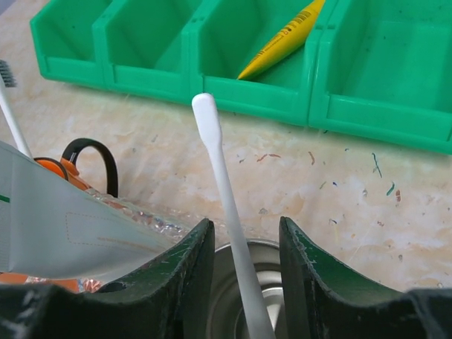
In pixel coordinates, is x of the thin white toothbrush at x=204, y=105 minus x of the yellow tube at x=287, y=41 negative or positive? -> negative
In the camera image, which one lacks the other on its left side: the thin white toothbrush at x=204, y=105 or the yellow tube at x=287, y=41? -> the thin white toothbrush
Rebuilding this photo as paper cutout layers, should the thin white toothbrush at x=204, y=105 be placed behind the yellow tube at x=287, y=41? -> no
